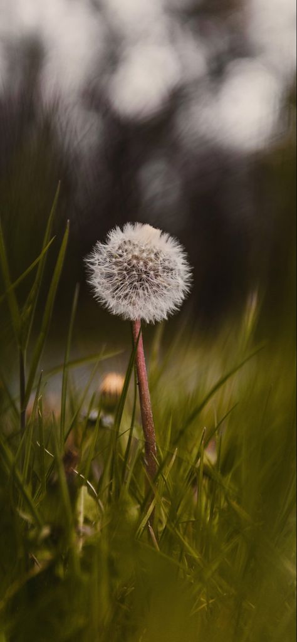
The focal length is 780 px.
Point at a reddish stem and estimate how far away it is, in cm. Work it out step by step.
Pixel: (145, 402)
Edge pixels: (137, 319), (153, 478)
Apparent size = √((153 − 137)² + (478 − 319)²) = 160 px
True size ≈ 7.0 cm
Distance = focal length × true size ÷ apparent size = 780 × 7.0 ÷ 160 = 34.1 cm
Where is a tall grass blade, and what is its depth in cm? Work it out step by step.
Pixel: (46, 316)
Edge pixels: (24, 404), (68, 221)
Apparent size = √((68 − 24)² + (404 − 221)²) = 188 px
True size ≈ 6.8 cm
Distance = focal length × true size ÷ apparent size = 780 × 6.8 ÷ 188 = 28.2 cm
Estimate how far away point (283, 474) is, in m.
0.240
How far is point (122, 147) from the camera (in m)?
0.391
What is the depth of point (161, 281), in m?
0.427
